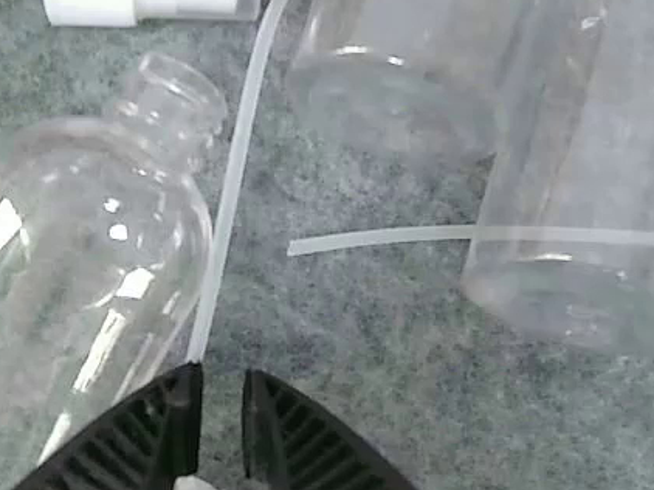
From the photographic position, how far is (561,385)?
0.481 ft

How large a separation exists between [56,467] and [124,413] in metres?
0.01

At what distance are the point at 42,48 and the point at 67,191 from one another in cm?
3.1

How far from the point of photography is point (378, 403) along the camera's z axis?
140mm

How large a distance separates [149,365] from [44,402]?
21mm

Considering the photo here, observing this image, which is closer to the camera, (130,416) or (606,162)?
(130,416)

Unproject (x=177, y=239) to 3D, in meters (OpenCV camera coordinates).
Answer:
(-0.030, -0.001, 0.140)

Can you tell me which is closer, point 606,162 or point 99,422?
point 99,422

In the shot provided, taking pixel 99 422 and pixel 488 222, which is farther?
pixel 488 222

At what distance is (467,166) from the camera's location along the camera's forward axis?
0.15m

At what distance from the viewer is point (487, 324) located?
0.480 ft

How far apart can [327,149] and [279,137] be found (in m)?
0.01

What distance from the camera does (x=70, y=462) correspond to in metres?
0.10

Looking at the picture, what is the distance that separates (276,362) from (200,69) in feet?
0.21

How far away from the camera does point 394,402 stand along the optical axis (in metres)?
0.14

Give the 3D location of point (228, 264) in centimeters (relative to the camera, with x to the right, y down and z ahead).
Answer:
(-2.0, 0.4, 14.1)

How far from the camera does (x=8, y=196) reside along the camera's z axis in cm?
13.7

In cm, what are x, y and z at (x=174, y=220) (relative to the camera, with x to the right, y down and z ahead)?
(-3.1, -0.5, 14.1)

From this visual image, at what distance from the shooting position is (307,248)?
0.472 feet

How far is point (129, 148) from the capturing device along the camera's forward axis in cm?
14.3

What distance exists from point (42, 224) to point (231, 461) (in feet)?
0.20
